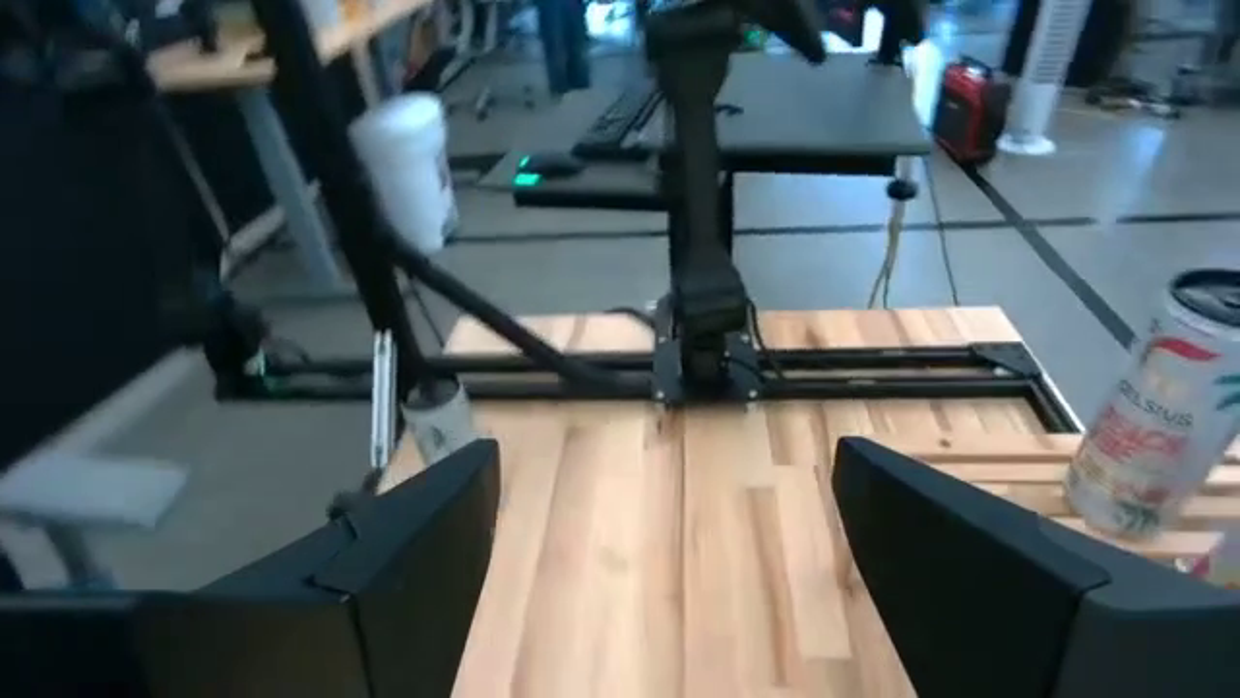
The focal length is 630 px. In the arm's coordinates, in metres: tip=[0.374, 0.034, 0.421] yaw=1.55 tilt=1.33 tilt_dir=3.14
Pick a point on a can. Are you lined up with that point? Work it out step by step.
Can: at (1159, 435)
Spot straight below the gripper: below the picture
Error right in the picture ≈ 0.266 m
Error up in the picture ≈ 0.166 m
Picture right, in the arm's axes = (cos(yaw), sin(yaw)) = (cos(1.55), sin(1.55)) = (0.021, 1.000)
Picture up, in the arm's axes = (-sin(yaw), cos(yaw)) = (-1.000, 0.021)
Move = error right × picture right + error up × picture up = 0.266 × (0.021, 1.000) + 0.166 × (-1.000, 0.021) = (-0.160, 0.269) m
Goal = tip + move = (0.374, 0.034) + (-0.160, 0.269) = (0.214, 0.303) m
Distance to move = √((-0.160)² + 0.269²) = 0.313 m
Lined up (within 0.02 m)? 0.313 ≥ 0.02, so no
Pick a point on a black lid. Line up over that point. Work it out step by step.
Black lid: at (1204, 287)
Spot straight below the gripper: below the picture
Error right in the picture ≈ 0.279 m
Error up in the picture ≈ 0.195 m
Picture right, in the arm's axes = (cos(yaw), sin(yaw)) = (cos(1.55), sin(1.55)) = (0.021, 1.000)
Picture up, in the arm's axes = (-sin(yaw), cos(yaw)) = (-1.000, 0.021)
Move = error right × picture right + error up × picture up = 0.279 × (0.021, 1.000) + 0.195 × (-1.000, 0.021) = (-0.189, 0.283) m
Goal = tip + move = (0.374, 0.034) + (-0.189, 0.283) = (0.185, 0.317) m
Distance to move = √((-0.189)² + 0.283²) = 0.340 m
Lined up before the move (within 0.02 m)? 0.340 ≥ 0.02, so no
